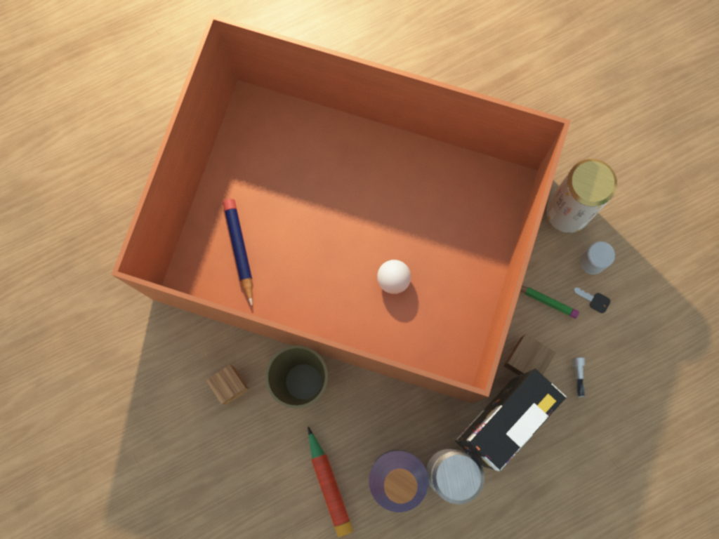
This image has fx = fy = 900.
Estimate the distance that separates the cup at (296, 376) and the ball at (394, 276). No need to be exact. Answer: 6 inches
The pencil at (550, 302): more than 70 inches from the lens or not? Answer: Nope
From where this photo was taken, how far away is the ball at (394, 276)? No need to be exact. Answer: 41 inches
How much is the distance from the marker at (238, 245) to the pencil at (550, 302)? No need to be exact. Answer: 15 inches
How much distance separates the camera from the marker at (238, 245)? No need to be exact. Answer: 42 inches
